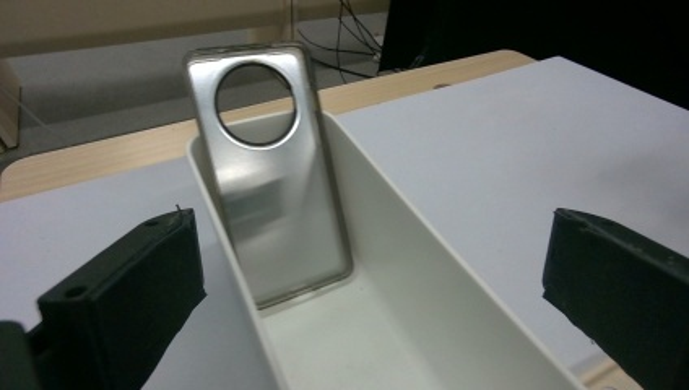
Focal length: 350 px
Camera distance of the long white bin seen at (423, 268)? Estimated at 188 mm.
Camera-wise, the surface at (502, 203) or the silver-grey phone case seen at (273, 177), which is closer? Closer: the silver-grey phone case seen at (273, 177)
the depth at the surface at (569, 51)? Its depth is about 1078 mm.
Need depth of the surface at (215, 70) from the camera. The depth is 213 mm.
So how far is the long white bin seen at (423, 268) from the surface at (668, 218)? Estimated: 312 mm.
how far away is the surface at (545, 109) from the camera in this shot Approximately 473 mm.
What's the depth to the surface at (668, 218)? Depth: 340 mm.
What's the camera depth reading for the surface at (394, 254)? Maybe 211 mm.
